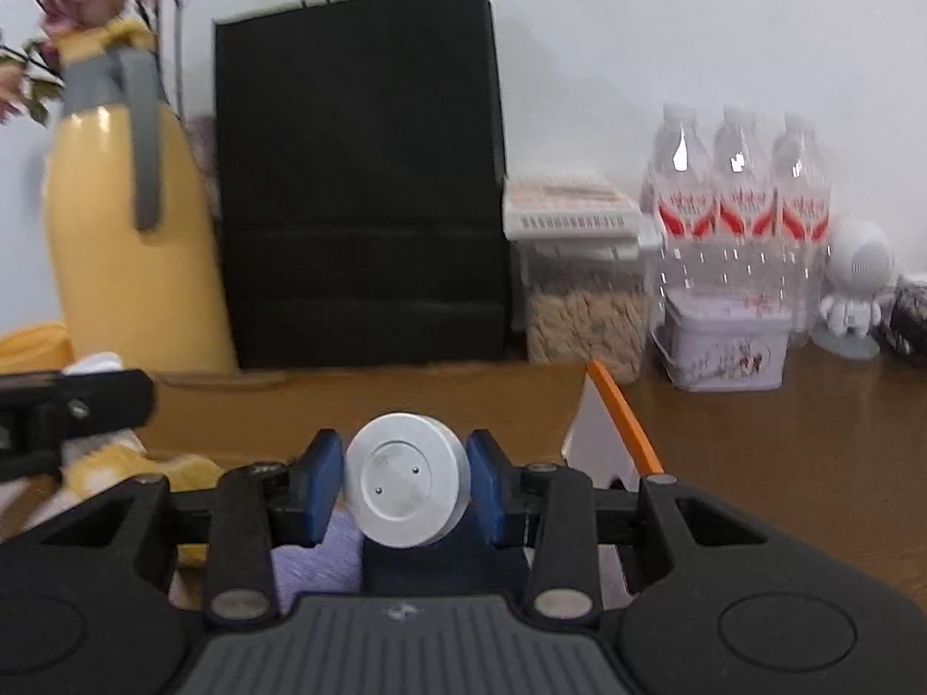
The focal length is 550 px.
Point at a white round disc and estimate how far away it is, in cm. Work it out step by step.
Location: (406, 489)
Endpoints: (408, 413), (408, 548)
Apparent size = 548 - 413 = 135 px
Actual size ~ 3.3 cm
Distance = focal length * actual size / apparent size = 550 * 3.3 / 135 = 13.4 cm
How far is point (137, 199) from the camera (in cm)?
32.8
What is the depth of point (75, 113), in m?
0.338
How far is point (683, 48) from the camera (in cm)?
42.6
